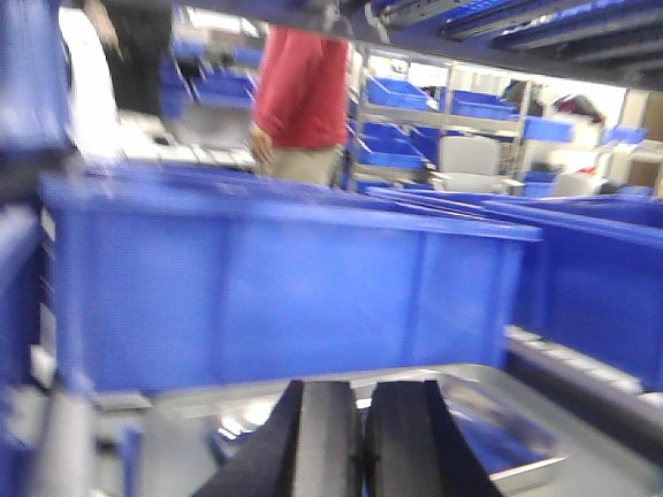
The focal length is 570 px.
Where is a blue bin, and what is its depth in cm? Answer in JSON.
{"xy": [219, 281], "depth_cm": 48.4}
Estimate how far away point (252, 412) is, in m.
0.459
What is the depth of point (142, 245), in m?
0.451
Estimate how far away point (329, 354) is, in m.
0.546
